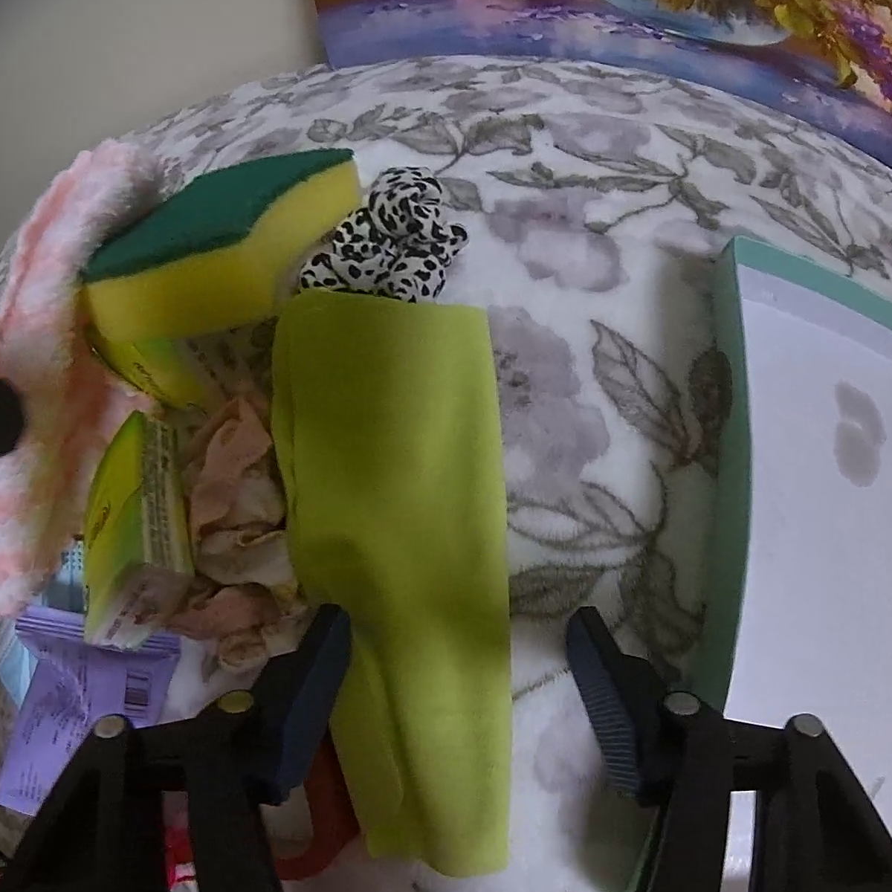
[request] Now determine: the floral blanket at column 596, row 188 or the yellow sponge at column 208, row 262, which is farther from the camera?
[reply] the floral blanket
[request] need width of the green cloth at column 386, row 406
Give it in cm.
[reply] 5.3 centimetres
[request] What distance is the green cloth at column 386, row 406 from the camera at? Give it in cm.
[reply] 11.5 centimetres
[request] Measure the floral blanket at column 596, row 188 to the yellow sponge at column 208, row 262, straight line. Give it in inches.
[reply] 6.8 inches
